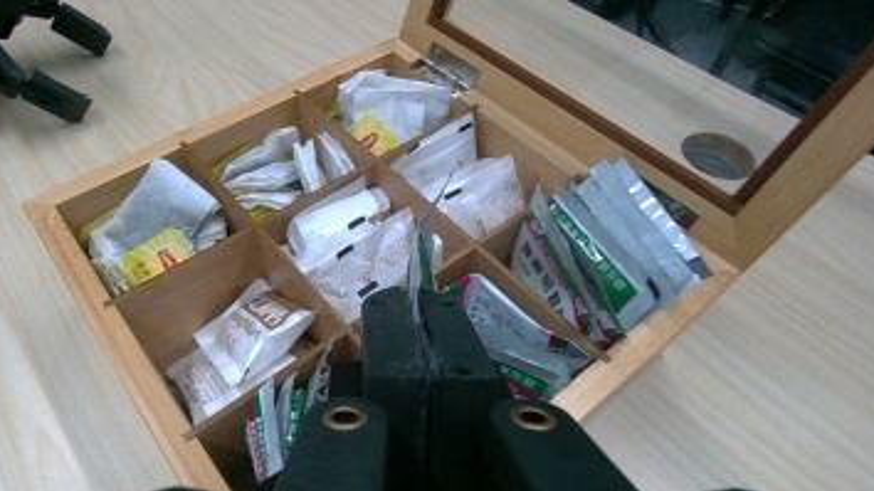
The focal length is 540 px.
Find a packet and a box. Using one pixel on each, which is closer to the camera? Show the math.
Packet: at (245, 339), depth ≈ 23.1 cm
Box: at (536, 127), depth ≈ 27.8 cm
Comparison: 23.1 < 27.8
Answer: packet
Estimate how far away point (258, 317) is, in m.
0.238
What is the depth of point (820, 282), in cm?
31.5
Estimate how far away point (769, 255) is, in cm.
32.7
